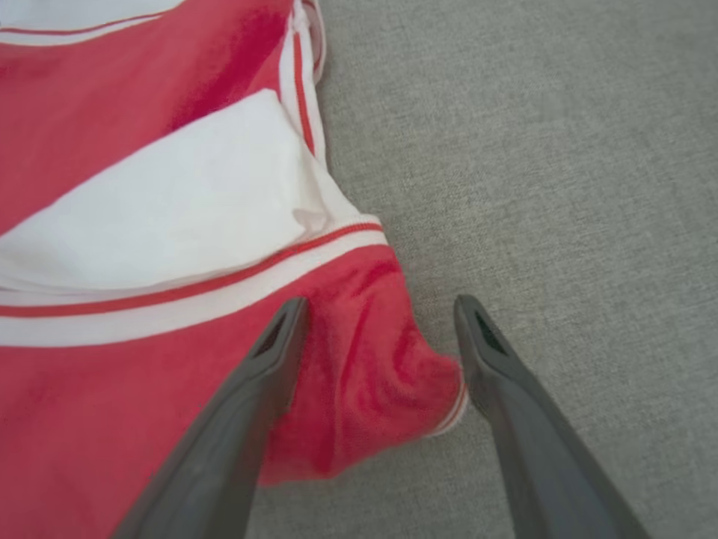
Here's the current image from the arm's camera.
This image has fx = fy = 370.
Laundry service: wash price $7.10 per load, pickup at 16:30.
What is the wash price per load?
$7.10 per load
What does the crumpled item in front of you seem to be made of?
It seems to be made of soft fabric.
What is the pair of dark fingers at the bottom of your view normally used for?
They are normally used for gripping and picking up objects.
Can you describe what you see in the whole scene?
A loosely folded red and white cloth with striped edging lies on the left side of a plain grey surface. Two dark gripper fingers reach in from the bottom, close to a corner of the cloth. The right side of the surface is empty.
how far away is the spot seen at [161, 203] from the camera in this shot
Use inches. No need to be exact.
5
How far does the spot at [313, 496] lie from the point of view of this shot, in inches? No need to be exact.
4
